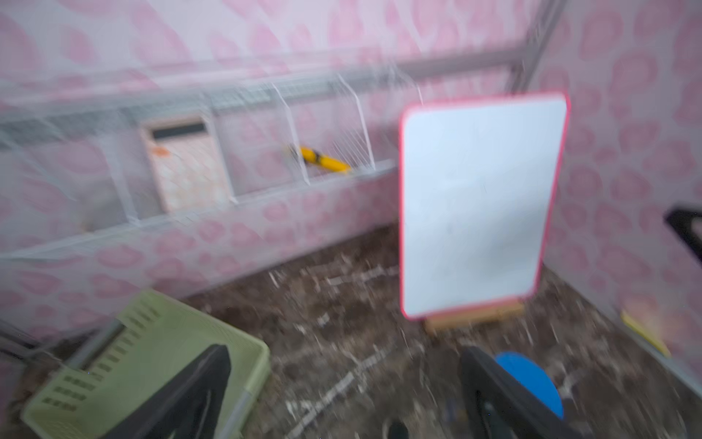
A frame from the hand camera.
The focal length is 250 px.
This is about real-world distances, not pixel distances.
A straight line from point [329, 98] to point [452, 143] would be 0.259 m long.
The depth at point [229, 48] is 0.389 m.
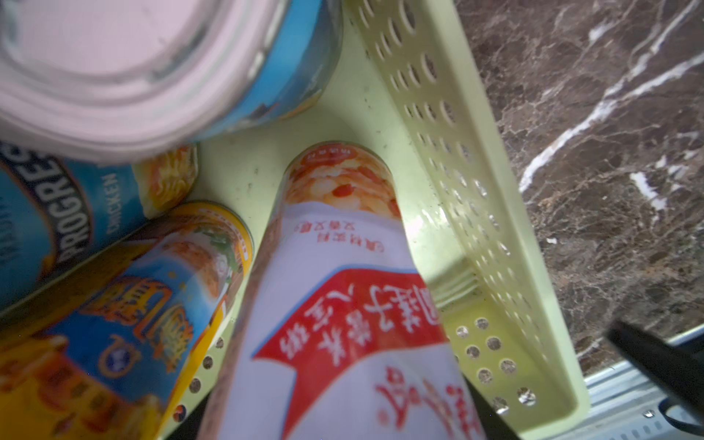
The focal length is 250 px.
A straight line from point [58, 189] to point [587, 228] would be 0.284 m long.
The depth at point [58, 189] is 0.080 m.
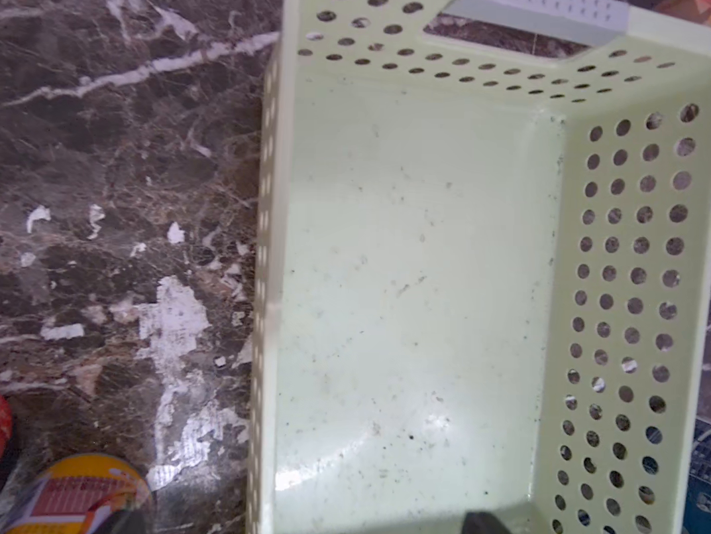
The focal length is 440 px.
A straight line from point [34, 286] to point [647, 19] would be 0.285 m long.
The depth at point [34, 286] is 0.189 m.
